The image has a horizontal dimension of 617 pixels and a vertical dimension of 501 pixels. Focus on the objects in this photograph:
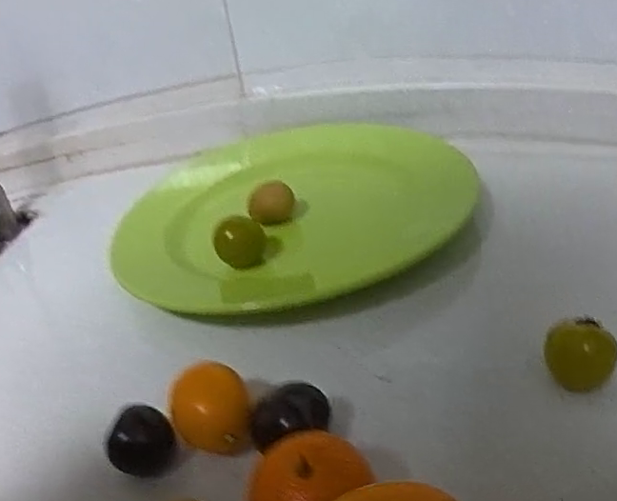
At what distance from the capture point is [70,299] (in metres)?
0.347

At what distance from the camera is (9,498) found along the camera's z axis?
219mm

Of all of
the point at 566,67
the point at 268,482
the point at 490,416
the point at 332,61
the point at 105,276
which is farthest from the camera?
the point at 332,61

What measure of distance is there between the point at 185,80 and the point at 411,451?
0.383 meters

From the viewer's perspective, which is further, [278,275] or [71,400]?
[278,275]

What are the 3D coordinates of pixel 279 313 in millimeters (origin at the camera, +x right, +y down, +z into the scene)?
(-14, 31, 286)

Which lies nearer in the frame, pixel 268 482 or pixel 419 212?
pixel 268 482

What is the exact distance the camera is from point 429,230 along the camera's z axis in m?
0.296

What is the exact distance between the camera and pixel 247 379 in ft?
0.824

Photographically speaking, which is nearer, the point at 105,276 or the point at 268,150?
the point at 105,276

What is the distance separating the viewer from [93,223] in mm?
436

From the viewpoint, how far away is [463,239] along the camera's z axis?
31.4 cm

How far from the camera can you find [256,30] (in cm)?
44.3

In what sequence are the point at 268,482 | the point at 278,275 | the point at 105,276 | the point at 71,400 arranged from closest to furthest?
the point at 268,482
the point at 71,400
the point at 278,275
the point at 105,276

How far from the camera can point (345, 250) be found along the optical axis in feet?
1.020

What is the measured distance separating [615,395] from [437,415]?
0.238ft

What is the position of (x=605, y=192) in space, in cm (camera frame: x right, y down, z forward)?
(18.3, -4.4, 33.8)

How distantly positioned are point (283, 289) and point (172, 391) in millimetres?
81

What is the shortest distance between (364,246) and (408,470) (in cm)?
14.1

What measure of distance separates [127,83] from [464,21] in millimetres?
284

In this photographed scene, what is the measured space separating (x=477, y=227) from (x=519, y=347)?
10.2 cm

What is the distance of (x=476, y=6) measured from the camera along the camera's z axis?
1.279 feet

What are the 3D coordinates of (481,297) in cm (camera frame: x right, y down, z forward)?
(8.1, 2.1, 26.8)
